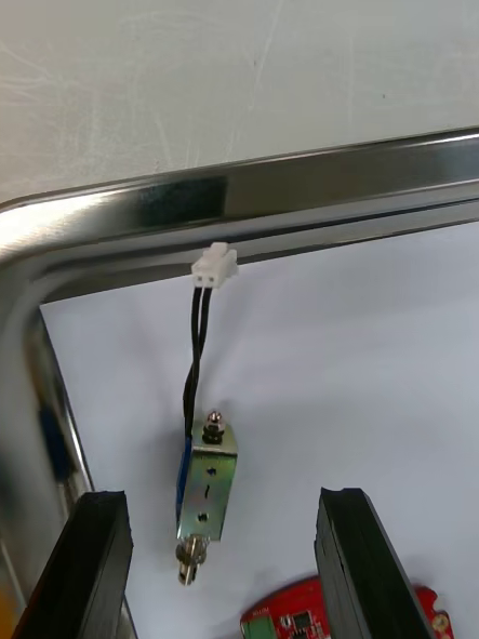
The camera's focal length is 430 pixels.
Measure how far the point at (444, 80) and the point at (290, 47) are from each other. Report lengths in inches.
About 1.8 in.

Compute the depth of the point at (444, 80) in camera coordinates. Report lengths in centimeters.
12.0 cm.

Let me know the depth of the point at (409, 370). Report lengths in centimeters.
Roughly 13.9 cm.

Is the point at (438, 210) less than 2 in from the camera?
no

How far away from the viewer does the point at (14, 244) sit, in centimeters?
Somewhere near 8.4 cm.

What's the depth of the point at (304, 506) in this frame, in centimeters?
I'd estimate 14.5 cm.

